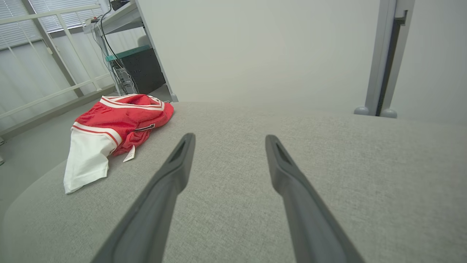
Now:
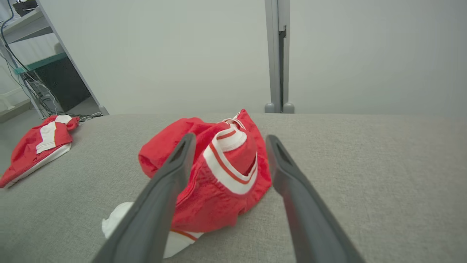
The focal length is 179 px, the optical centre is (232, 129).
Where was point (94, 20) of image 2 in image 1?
[181, 10]
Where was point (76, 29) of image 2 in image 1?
[164, 19]
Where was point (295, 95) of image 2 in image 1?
[402, 102]
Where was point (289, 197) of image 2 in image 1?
on the gripper
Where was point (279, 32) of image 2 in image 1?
[395, 19]
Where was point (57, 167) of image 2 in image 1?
[141, 144]
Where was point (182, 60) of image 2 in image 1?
[262, 52]
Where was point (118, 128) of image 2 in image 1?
[198, 114]
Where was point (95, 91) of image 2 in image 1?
[170, 80]
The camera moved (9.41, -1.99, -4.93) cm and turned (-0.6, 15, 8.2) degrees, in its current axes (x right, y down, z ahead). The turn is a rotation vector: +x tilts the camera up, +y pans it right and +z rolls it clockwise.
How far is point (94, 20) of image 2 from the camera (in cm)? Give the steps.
In image 1: (181, 10)
Lens distortion: too large to triangulate
Depth by eye ~ 72.1 cm
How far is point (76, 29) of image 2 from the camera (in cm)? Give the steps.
In image 1: (164, 19)
Lens distortion: too large to triangulate
Depth by eye ~ 77.3 cm
